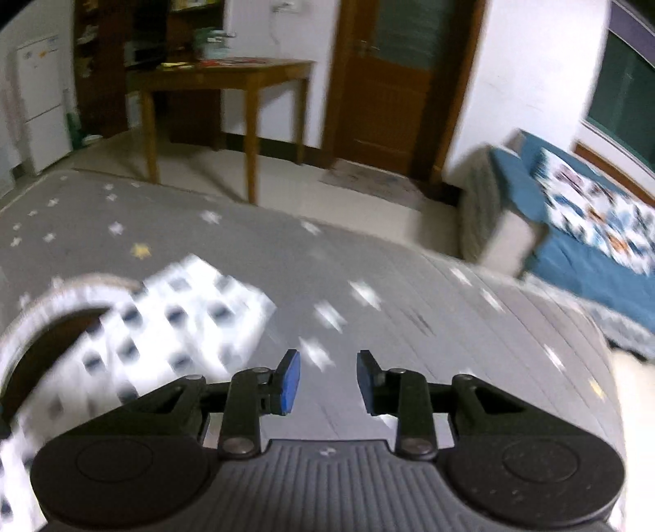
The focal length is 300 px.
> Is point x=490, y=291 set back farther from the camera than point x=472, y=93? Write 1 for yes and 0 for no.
0
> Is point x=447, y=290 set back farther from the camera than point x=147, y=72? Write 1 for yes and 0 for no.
0
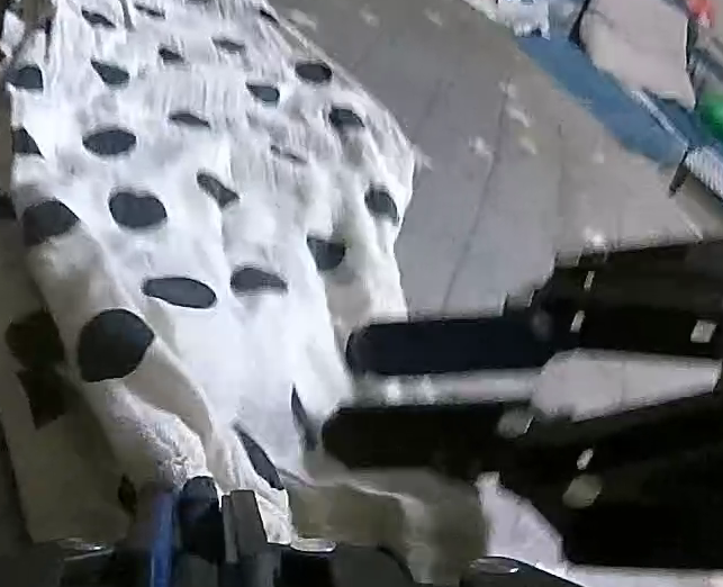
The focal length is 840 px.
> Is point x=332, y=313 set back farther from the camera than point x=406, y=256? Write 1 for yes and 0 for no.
0
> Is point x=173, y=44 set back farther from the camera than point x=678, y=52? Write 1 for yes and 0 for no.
0
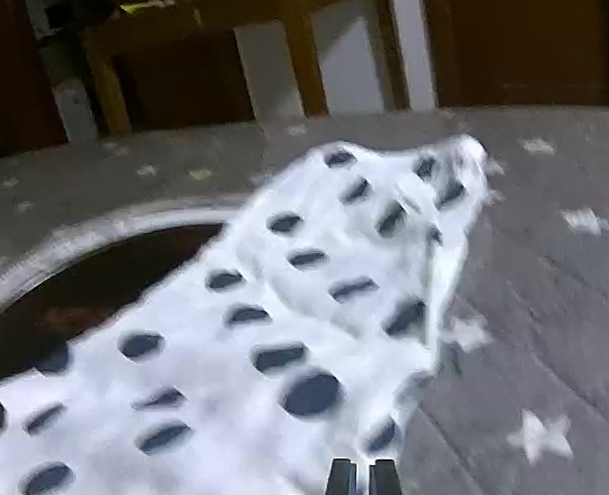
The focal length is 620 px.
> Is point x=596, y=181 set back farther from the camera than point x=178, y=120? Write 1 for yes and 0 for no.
0
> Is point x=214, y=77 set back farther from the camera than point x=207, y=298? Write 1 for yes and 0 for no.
1
